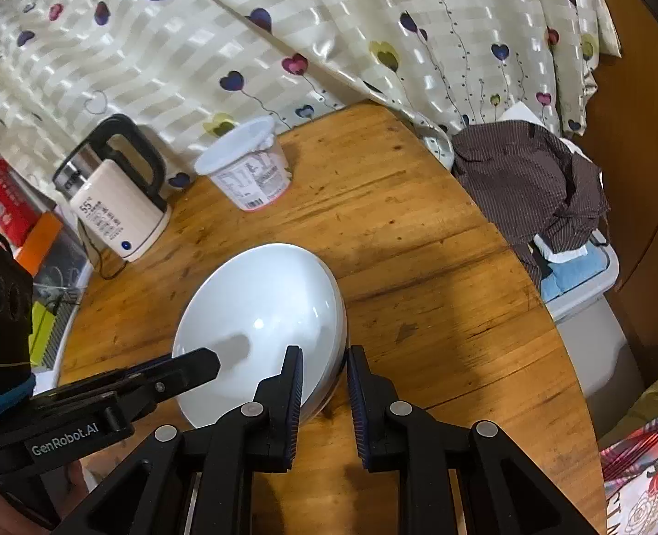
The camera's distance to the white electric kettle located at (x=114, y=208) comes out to 371 mm.
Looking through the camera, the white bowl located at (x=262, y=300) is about 176 mm away.
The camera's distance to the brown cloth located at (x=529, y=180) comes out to 422 mm.
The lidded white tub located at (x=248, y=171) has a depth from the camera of 305 mm.
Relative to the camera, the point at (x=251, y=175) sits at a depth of 311 mm.
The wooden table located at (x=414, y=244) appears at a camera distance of 234 mm.
